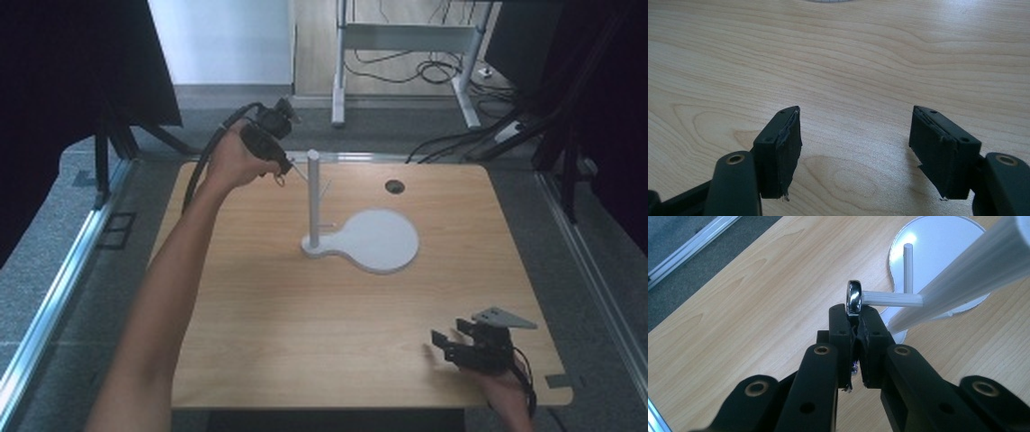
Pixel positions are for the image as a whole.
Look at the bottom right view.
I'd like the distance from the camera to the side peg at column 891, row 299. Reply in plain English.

In this image, the depth of the side peg at column 891, row 299 is roughly 105 millimetres.

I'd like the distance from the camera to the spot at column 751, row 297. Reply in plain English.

In this image, the depth of the spot at column 751, row 297 is roughly 330 millimetres.

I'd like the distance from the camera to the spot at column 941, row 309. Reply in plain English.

In this image, the depth of the spot at column 941, row 309 is roughly 116 millimetres.

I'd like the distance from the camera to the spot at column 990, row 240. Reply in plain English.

In this image, the depth of the spot at column 990, row 240 is roughly 76 millimetres.

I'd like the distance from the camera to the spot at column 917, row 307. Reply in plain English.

In this image, the depth of the spot at column 917, row 307 is roughly 128 millimetres.

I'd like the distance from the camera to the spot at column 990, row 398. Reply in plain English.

In this image, the depth of the spot at column 990, row 398 is roughly 56 millimetres.

